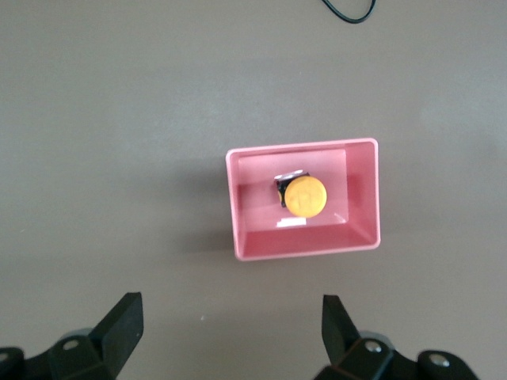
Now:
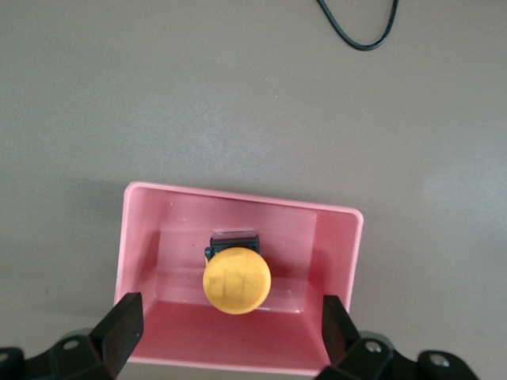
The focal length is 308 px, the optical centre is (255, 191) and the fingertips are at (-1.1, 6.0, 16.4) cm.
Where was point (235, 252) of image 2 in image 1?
[301, 179]
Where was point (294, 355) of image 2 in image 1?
[349, 242]
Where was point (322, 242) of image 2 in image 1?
[353, 168]
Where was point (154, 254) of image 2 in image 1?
[240, 201]
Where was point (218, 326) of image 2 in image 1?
[294, 236]
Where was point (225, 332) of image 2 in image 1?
[300, 239]
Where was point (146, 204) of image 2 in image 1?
[234, 165]
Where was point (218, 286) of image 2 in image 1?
[295, 201]
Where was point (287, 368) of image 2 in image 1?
[347, 247]
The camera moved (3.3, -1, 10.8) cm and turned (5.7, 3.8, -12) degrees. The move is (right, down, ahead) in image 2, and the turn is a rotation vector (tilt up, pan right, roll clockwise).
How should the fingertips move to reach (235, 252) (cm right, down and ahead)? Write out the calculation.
Same point in image 1: (301, 179)
Lens distortion: small
Corrected for the turn = (301, 179) rotated by (-5.7, -3.8, 12) degrees = (279, 217)
Shift in x = 279 - 235 = 44 px
Pixels from centre = 279 - 255 = 24 px
Depth = (focal length * move right - pixels from centre * move ahead) / shift = (308 * 3.3 - 24 * 10.8) / 44 = (1016.4 - 259.2) / 44 = 757.2 / 44 = 17.2 cm
Right of the camera = (x - centre x) * depth / focal length = (235 - 255) * 17.2 / 308 = -1.1 cm
Down from the camera = (y - centre y) * depth / focal length = (252 - 191) * 17.2 / 308 = 3.4 cm
Offset = (right, down, depth) - fingertips = (-1.1, 3.4, 17.2) - (-1.1, 6.0, 16.4) = (0.0, -2.6, 0.8) cm
Would the fingertips close on that exact spot? no
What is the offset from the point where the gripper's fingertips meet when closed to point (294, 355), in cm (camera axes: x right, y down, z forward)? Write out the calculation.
Same point in image 1: (349, 242)
Lens distortion: small
Corrected for the turn = (349, 242) rotated by (-5.7, -3.8, 12) degrees = (313, 289)
Shift in y = 289 - 355 = -66 px
Pixels from centre = 289 - 191 = 98 px
Depth = (focal length * move down - pixels from centre * move ahead) / shift = (308 * (-1) - 98 * 10.8) / (-66) = (-308 - 1058.4) / (-66) = -1366.4 / (-66) = 20.7 cm
Right of the camera = (x - centre x) * depth / focal length = (294 - 255) * 20.7 / 308 = 2.6 cm
Down from the camera = (y - centre y) * depth / focal length = (355 - 191) * 20.7 / 308 = 11.0 cm
Offset = (right, down, depth) - fingertips = (2.6, 11.0, 20.7) - (-1.1, 6.0, 16.4) = (3.7, 5.0, 4.3) cm
Would the fingertips close on that exact spot? no
